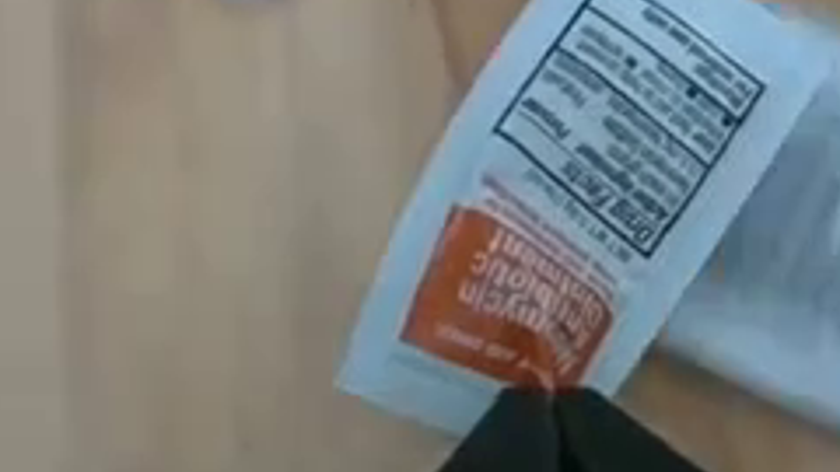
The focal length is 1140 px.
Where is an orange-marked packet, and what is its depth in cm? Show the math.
Pixel: (642, 89)
Endpoints: (450, 127), (687, 282)
Size in pixels = √((687 − 450)² + (282 − 127)²) = 283 px
Real size ≈ 3.0 cm
Distance from the camera = focal length × real size / size in pixels = 1140 × 3.0 / 283 = 12.1 cm
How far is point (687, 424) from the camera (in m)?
0.133
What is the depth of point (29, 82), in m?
0.158
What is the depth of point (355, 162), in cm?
15.0
